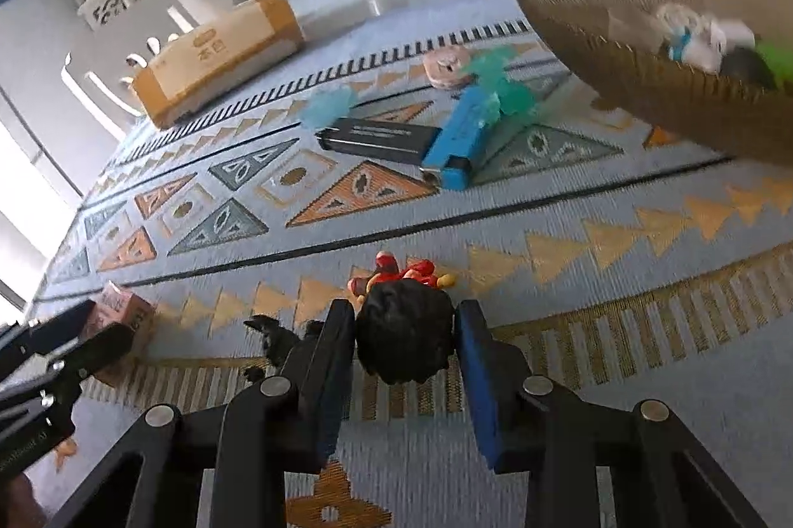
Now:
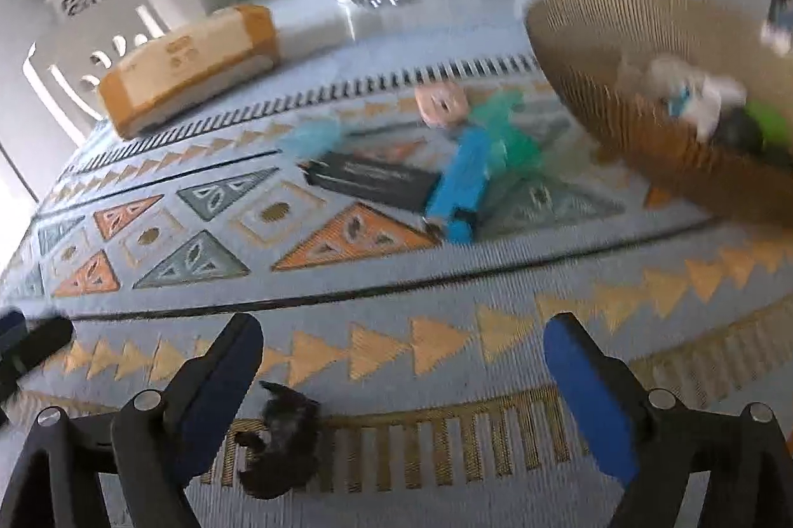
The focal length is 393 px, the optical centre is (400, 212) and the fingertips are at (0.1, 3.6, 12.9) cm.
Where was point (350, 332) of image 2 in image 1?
[351, 275]
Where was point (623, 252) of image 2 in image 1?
[618, 192]
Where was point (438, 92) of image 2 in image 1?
[445, 56]
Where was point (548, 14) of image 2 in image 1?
out of view
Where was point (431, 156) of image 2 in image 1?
[434, 114]
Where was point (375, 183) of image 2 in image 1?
[379, 141]
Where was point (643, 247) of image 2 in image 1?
[640, 186]
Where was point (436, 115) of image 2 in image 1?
[442, 77]
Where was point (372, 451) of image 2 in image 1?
[360, 381]
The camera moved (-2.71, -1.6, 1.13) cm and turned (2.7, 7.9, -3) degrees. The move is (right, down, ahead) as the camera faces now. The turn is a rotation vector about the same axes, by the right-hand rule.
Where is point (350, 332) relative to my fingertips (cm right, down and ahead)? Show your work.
Same point in image 1: (351, 275)
Lens distortion: small
Corrected for the turn = (351, 275) rotated by (-2.7, -7.9, 3) degrees = (290, 292)
Parallax in x = 290 - 350 = -60 px
Pixels from centre = 290 - 400 = -110 px
Depth = (focal length × move right - pixels from centre × move ahead) / parallax = (393 × (-2.71) - (-110) × 1.13) / (-60) = (-1065.03 - (-124.3)) / (-60) = -940.73 / (-60) = 15.7 cm
Right of the camera ≈ -2.1 cm
Down from the camera ≈ 5.1 cm
From the fingertips = (right, down, depth) - fingertips = (-2.1, 5.1, 15.7) - (0.1, 3.6, 12.9) = (-2.2, 1.5, 2.8) cm
If I closed now, would that point be between the fingertips? no
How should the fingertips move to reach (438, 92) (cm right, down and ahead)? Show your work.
Same point in image 1: (445, 56)
Lens distortion: small
Corrected for the turn = (445, 56) rotated by (-2.7, -7.9, 3) degrees = (398, 79)
Parallax in x = 398 - 438 = -40 px
Pixels from centre = 398 - 400 = -2 px
Depth = (focal length × move right - pixels from centre × move ahead) / parallax = (393 × (-2.71) - (-2) × 1.13) / (-40) = (-1065.03 - (-2.26)) / (-40) = -1062.77 / (-40) = 26.6 cm
Right of the camera ≈ 2.7 cm
Down from the camera ≈ -8.4 cm
From the fingertips = (right, down, depth) - fingertips = (2.7, -8.4, 26.6) - (0.1, 3.6, 12.9) = (2.6, -12.0, 13.7) cm
If I closed now, would that point be between the fingertips? no
